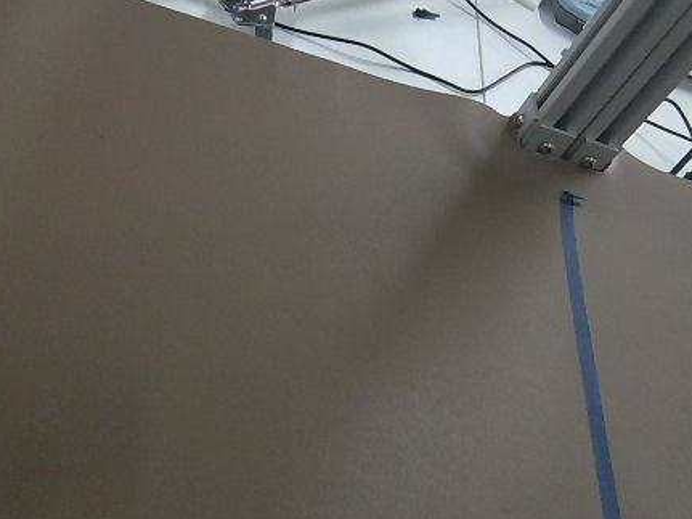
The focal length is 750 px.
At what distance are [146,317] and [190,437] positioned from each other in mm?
59

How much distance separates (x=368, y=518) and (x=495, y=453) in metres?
0.07

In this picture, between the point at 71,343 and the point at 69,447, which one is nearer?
the point at 69,447

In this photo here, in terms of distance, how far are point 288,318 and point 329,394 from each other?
42mm

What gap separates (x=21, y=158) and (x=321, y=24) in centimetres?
37.4

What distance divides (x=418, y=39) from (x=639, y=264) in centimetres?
34.1

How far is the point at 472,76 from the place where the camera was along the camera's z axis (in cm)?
70.5

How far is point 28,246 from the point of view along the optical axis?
33.5 cm

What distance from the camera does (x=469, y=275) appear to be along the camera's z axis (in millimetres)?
416

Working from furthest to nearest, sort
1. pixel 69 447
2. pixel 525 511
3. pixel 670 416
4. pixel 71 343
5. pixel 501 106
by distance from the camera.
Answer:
pixel 501 106 > pixel 670 416 > pixel 525 511 > pixel 71 343 > pixel 69 447

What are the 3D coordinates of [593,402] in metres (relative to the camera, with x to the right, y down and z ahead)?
(0.132, 0.076, 0.395)

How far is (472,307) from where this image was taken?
0.40m

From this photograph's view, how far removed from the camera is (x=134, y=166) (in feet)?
1.24

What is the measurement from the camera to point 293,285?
1.220 ft

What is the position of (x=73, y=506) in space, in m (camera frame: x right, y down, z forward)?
(-0.101, 0.092, 0.281)

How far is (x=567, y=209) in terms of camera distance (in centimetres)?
47.6

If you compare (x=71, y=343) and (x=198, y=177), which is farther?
(x=198, y=177)

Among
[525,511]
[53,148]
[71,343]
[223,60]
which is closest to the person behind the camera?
[71,343]

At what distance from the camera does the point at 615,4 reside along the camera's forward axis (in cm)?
41.4

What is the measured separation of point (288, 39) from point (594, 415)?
1.343 ft

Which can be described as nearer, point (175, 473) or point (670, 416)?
point (175, 473)

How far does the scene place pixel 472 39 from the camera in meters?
0.74

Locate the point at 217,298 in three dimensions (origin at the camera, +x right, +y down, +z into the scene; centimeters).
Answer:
(-6.0, 1.8, 35.3)
